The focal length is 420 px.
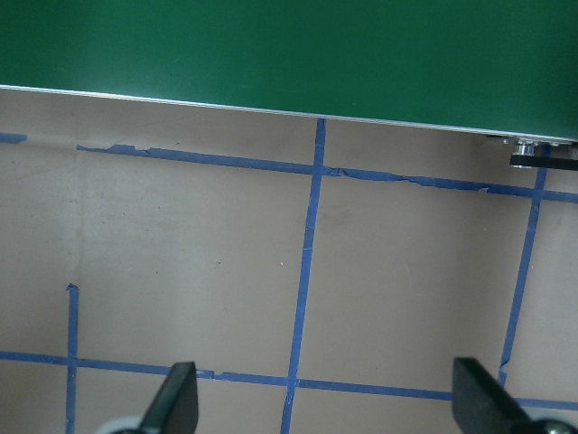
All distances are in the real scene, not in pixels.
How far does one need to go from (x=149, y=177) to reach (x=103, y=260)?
10.4 centimetres

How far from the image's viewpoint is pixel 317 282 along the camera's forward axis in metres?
0.459

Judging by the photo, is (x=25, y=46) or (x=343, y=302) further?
(x=343, y=302)

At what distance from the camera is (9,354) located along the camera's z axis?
1.532 ft

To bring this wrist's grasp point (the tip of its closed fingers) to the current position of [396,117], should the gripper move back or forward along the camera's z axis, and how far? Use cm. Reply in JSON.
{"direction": "forward", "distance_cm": 20.2}

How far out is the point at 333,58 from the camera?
0.356 meters

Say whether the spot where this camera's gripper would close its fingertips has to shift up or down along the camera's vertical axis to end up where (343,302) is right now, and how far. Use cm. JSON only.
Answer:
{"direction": "down", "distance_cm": 3.6}

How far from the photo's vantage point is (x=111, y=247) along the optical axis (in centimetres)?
45.1

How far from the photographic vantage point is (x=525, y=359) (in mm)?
477

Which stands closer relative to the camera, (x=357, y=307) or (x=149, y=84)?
(x=149, y=84)

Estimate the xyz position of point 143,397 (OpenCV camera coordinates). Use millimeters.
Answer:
(-168, 205, 477)

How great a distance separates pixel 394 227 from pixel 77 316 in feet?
1.180

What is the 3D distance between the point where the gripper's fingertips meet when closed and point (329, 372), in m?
0.338

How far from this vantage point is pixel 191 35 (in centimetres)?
35.2

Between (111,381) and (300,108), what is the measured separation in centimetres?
36.6

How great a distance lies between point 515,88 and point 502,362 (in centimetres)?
30.3

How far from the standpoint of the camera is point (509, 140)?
0.415 meters

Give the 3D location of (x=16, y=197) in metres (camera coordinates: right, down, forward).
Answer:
(-0.289, -0.021, 0.441)

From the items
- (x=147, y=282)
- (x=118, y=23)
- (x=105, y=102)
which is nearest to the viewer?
(x=118, y=23)

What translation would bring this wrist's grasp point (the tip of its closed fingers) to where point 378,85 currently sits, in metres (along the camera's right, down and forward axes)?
(0.063, -0.170, 0.199)

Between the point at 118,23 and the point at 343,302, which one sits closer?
the point at 118,23

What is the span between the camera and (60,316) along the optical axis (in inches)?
18.15

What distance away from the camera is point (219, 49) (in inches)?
13.93

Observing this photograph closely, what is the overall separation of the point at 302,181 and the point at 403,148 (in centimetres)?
11.1

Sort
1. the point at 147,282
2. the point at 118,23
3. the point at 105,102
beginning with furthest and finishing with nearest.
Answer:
the point at 147,282 → the point at 105,102 → the point at 118,23

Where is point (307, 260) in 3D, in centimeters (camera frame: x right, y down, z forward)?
(1.8, 4.8, 45.6)

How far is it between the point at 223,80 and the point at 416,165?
21.7 cm
